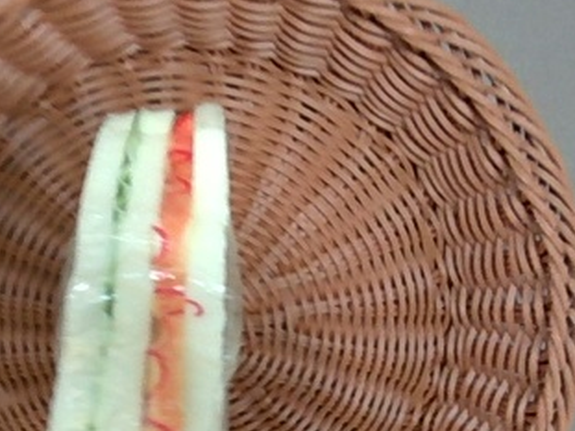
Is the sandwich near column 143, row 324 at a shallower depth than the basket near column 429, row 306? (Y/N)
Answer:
Y
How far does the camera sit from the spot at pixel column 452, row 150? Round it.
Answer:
28 cm
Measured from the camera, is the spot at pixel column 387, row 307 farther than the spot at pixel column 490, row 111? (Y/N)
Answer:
Y
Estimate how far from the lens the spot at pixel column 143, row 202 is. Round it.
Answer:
24 cm
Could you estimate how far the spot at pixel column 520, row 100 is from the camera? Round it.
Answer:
26 cm
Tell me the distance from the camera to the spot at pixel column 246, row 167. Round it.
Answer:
29 cm
